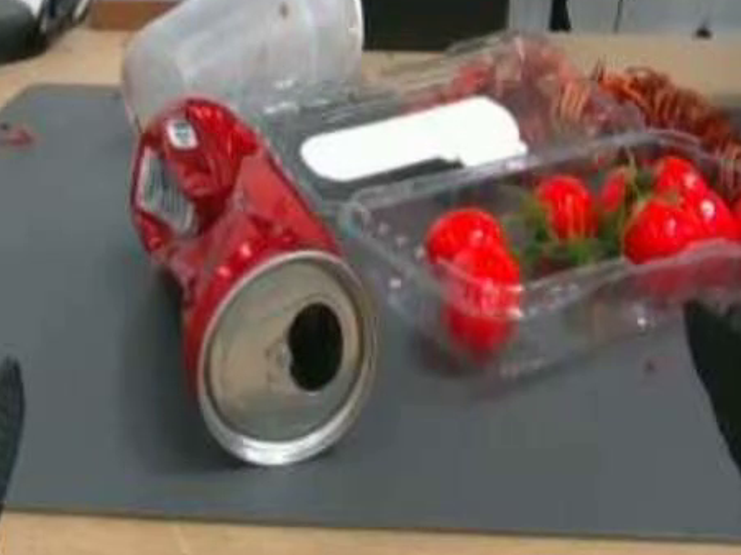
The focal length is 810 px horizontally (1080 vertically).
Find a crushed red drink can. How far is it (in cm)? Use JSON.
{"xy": [280, 316], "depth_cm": 22.5}
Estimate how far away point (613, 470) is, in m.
0.24
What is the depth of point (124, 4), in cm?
77.0
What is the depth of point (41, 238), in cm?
36.8
